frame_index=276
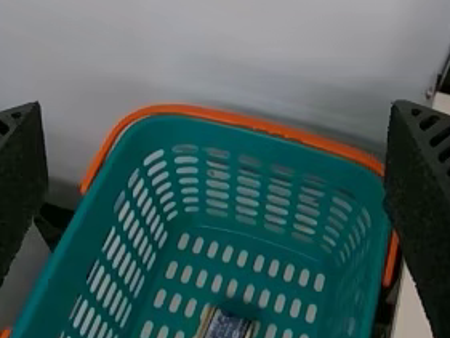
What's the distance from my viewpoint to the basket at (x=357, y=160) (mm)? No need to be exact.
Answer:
603 mm
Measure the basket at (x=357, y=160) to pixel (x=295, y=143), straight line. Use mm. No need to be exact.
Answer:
64 mm
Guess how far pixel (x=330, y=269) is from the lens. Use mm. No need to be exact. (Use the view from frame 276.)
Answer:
714 mm
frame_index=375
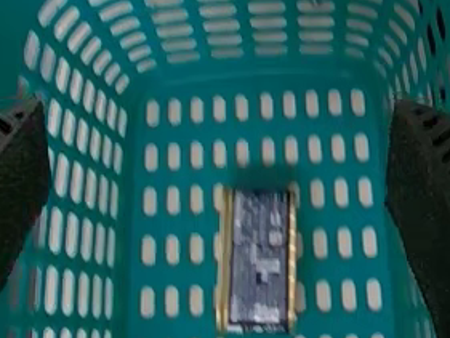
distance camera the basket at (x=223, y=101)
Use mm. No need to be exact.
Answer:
504 mm
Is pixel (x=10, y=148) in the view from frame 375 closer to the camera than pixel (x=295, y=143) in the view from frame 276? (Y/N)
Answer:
Y
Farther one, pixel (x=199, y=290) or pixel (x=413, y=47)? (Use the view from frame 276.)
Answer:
pixel (x=199, y=290)
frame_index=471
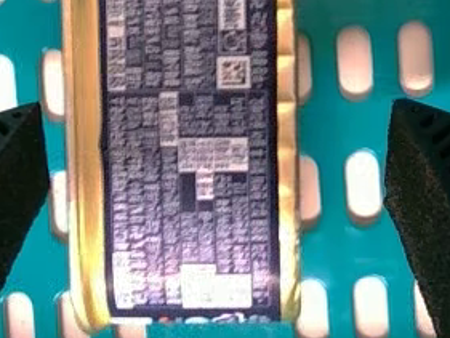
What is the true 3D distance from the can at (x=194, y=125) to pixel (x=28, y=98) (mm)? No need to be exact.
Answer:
84 mm
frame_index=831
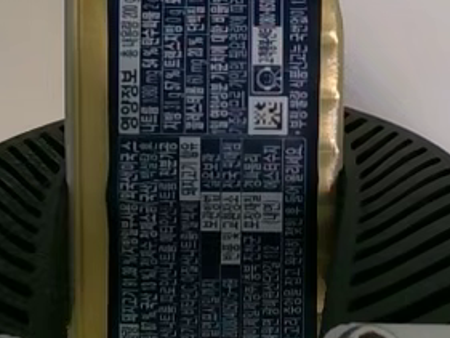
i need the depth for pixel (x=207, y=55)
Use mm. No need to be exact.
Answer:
104 mm
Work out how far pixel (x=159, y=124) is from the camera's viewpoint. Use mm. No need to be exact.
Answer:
105 mm
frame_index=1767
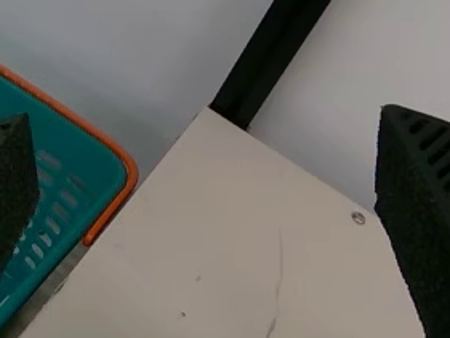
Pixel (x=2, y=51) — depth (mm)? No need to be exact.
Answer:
691 mm
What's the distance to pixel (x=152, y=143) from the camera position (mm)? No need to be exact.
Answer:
695 mm
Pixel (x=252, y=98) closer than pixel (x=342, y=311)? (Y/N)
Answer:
N
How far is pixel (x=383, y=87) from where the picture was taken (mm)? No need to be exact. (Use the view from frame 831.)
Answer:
845 mm
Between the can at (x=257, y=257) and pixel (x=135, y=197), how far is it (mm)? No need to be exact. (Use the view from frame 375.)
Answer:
124 mm
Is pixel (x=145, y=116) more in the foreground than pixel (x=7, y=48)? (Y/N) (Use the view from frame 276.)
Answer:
Y
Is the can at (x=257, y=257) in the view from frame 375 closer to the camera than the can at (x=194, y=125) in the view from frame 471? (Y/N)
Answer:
N
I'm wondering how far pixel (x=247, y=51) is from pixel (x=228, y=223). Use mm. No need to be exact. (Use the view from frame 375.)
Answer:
144 mm
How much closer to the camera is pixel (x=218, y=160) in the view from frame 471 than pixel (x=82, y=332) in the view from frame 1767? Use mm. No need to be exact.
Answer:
225 mm
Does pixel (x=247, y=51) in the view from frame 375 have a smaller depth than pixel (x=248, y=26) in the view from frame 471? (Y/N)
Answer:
N
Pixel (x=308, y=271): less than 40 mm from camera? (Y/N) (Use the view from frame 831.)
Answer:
N
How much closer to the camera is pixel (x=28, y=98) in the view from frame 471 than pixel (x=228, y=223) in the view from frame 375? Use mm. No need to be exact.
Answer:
225 mm
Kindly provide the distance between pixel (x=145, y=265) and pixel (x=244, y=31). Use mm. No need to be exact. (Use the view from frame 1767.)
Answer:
273 mm
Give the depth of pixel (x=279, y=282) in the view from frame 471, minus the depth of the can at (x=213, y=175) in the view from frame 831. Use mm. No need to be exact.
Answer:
35 mm
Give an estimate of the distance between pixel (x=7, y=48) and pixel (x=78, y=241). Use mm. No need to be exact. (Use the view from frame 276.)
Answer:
415 mm
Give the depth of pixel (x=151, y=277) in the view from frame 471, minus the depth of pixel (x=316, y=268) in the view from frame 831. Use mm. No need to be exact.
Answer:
35 mm
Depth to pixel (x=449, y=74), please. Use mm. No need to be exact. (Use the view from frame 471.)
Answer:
182 mm
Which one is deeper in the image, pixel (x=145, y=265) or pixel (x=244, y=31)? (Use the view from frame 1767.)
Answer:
pixel (x=244, y=31)
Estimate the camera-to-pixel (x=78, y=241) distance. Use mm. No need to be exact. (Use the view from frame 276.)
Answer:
551 mm
